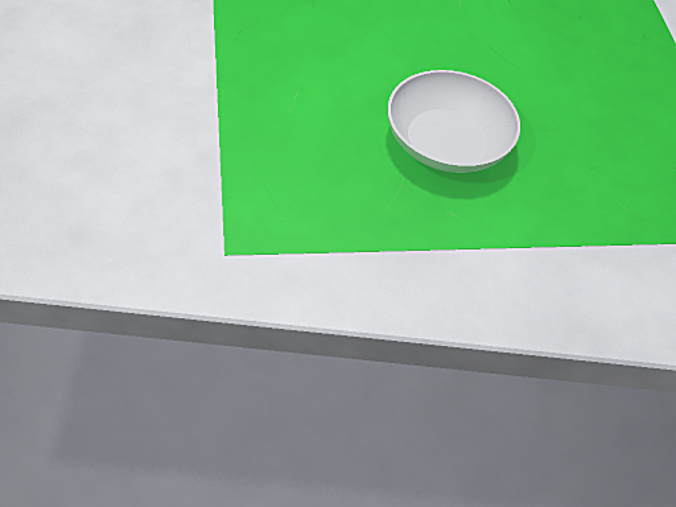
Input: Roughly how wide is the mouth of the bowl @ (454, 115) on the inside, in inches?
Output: 3
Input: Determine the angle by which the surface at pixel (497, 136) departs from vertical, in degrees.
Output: 49
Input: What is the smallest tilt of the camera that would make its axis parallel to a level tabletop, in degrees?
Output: 53
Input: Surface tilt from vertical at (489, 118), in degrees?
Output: 48
